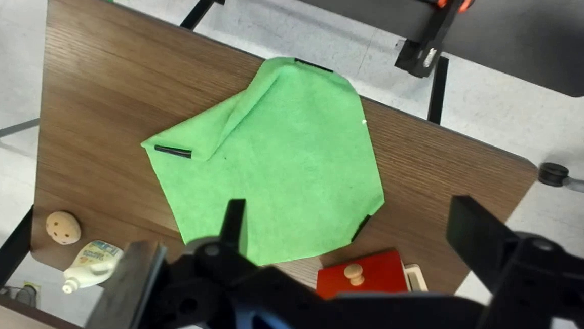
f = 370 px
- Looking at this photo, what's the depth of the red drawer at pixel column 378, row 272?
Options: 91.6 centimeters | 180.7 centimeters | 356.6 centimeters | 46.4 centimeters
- 46.4 centimeters
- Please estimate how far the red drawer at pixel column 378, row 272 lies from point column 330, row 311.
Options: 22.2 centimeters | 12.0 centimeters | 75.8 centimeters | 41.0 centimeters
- 41.0 centimeters
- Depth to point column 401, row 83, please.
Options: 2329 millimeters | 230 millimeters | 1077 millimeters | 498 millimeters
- 1077 millimeters
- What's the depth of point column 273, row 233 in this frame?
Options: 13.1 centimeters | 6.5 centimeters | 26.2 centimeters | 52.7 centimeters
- 52.7 centimeters
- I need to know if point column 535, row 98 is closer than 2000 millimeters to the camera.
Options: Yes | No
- Yes
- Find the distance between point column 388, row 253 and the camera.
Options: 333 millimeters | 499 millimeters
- 499 millimeters
